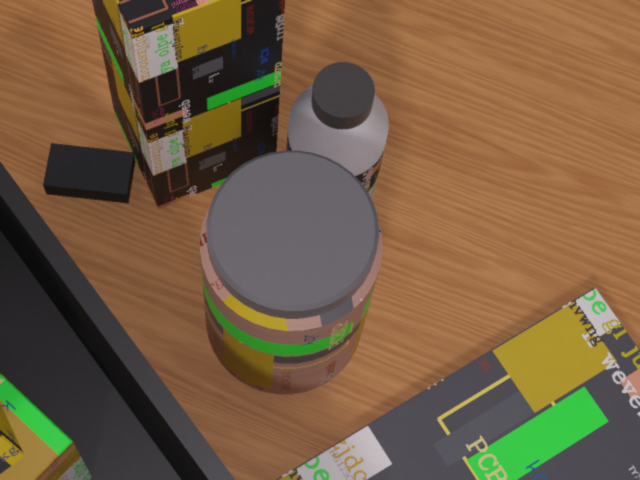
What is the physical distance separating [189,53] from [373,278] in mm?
131

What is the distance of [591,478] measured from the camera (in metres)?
0.686

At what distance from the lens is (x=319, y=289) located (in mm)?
585

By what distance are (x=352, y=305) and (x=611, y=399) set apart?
17.8 centimetres

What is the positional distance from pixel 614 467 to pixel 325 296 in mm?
204

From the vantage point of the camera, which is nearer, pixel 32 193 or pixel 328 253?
pixel 328 253

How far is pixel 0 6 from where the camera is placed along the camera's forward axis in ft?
2.570

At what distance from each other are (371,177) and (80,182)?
16.1 centimetres

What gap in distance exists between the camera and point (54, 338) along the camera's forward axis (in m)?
0.710

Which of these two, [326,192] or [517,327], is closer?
[326,192]

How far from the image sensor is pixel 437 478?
0.682 metres

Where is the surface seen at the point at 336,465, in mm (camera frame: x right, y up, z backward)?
(8, -114, -681)

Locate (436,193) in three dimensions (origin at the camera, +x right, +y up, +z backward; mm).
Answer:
(66, 26, -755)

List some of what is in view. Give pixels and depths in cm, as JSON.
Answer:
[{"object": "jar", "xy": [288, 270], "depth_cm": 58.8}]

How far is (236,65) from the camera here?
2.068 feet

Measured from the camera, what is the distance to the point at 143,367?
1.923ft

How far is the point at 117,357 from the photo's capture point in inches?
23.39
